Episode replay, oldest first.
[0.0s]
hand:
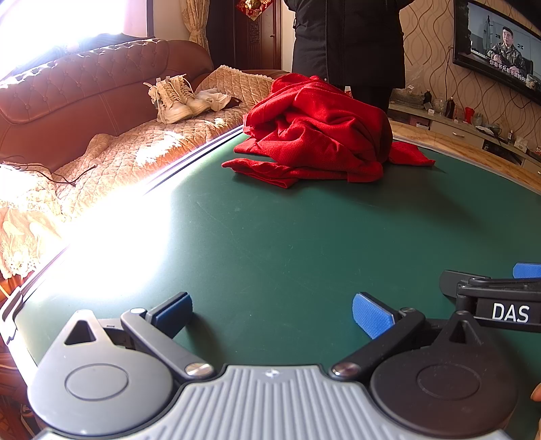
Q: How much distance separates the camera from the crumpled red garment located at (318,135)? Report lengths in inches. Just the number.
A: 10.1
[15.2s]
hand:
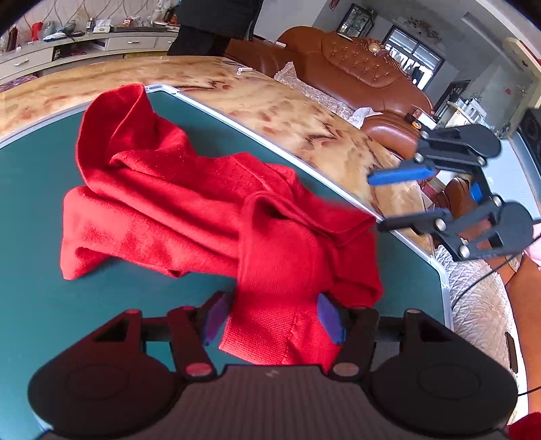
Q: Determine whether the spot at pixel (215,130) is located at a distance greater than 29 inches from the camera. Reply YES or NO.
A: NO.
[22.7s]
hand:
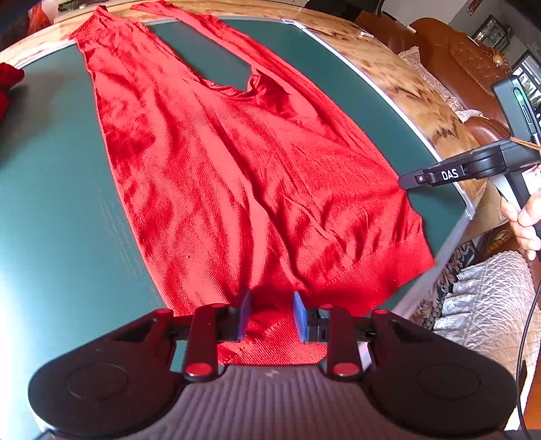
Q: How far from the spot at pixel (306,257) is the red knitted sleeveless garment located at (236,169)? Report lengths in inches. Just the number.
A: 3.2
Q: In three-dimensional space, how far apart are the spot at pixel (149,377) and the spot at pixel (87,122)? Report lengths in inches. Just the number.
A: 8.9
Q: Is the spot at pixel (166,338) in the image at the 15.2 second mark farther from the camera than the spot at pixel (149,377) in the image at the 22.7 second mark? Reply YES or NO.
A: YES.
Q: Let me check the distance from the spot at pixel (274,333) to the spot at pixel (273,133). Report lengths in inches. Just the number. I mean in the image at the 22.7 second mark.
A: 6.6
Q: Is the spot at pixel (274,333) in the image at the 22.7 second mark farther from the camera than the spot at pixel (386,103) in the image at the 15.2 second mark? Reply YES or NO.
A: NO.
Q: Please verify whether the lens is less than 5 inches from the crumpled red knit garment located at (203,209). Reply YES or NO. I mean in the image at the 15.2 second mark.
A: NO.
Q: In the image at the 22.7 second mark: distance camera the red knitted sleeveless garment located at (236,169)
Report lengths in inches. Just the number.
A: 7.3
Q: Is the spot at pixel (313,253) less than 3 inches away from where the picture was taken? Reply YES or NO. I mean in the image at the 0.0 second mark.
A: NO.
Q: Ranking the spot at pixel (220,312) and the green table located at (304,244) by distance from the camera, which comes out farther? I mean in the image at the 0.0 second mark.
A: green table located at (304,244)
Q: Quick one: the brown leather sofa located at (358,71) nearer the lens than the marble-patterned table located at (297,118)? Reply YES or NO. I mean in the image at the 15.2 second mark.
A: NO.
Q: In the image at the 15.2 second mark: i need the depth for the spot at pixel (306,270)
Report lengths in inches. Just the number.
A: 5.9
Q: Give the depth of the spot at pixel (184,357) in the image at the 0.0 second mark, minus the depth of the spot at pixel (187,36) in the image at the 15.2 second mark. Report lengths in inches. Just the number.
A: -27.6
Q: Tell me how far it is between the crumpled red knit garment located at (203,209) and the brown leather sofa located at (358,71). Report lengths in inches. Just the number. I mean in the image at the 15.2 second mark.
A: 76.7
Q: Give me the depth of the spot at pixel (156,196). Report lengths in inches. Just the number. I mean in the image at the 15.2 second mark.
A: 6.4
